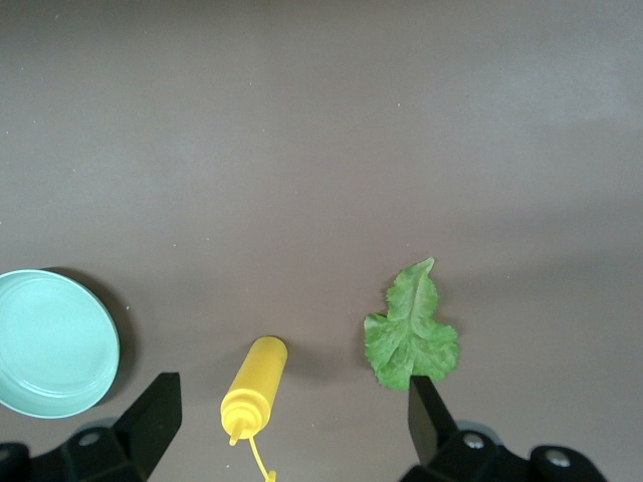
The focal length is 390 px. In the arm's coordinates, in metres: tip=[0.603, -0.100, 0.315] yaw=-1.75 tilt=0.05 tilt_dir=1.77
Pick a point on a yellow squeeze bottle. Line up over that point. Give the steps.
Yellow squeeze bottle: pixel (246, 406)
Spot straight below the gripper: (324, 256)
Gap right in the picture ~ -0.068 m
Gap up in the picture ~ -0.114 m
Picture right, in the arm's axes = (cos(yaw), sin(yaw)) = (cos(-1.75), sin(-1.75)) = (-0.178, -0.984)
Picture up, in the arm's axes = (-sin(yaw), cos(yaw)) = (0.984, -0.178)
Move = gap right * picture right + gap up * picture up = -0.068 * (-0.178, -0.984) + (-0.114) * (0.984, -0.178) = (-0.100, 0.087) m
Goal = tip + move = (0.603, -0.100) + (-0.100, 0.087) = (0.503, -0.013) m
Distance to move = sqrt((-0.100)**2 + 0.087**2) = 0.133 m
Lined up already (within 0.02 m)? 0.133 >= 0.02, so no
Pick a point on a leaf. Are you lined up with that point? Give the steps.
Leaf: pixel (407, 343)
Spot straight below the gripper: (324, 256)
Gap right in the picture ~ 0.101 m
Gap up in the picture ~ -0.108 m
Picture right, in the arm's axes = (cos(yaw), sin(yaw)) = (cos(-1.75), sin(-1.75)) = (-0.178, -0.984)
Picture up, in the arm's axes = (-sin(yaw), cos(yaw)) = (0.984, -0.178)
Move = gap right * picture right + gap up * picture up = 0.101 * (-0.178, -0.984) + (-0.108) * (0.984, -0.178) = (-0.124, -0.080) m
Goal = tip + move = (0.603, -0.100) + (-0.124, -0.080) = (0.479, -0.180) m
Distance to move = sqrt((-0.124)**2 + (-0.080)**2) = 0.148 m
Lined up (within 0.02 m)? 0.148 >= 0.02, so no
